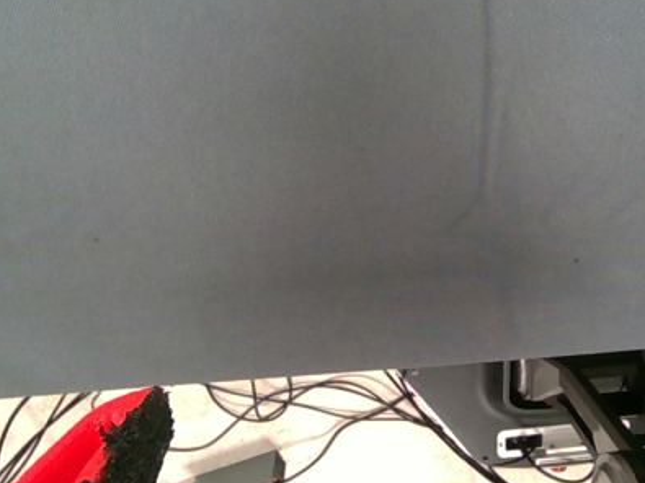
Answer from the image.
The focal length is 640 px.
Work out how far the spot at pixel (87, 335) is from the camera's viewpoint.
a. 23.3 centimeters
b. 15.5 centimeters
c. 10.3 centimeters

a.

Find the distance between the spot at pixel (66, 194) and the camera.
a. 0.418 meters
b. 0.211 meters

b.

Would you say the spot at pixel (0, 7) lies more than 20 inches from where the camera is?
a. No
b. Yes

a.

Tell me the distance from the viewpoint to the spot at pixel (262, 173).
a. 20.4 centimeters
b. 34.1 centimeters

a.

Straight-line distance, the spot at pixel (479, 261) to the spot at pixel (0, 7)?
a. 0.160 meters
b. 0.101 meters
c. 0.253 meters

a.

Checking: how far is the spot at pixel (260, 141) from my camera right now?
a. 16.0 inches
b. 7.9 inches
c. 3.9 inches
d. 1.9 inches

b.

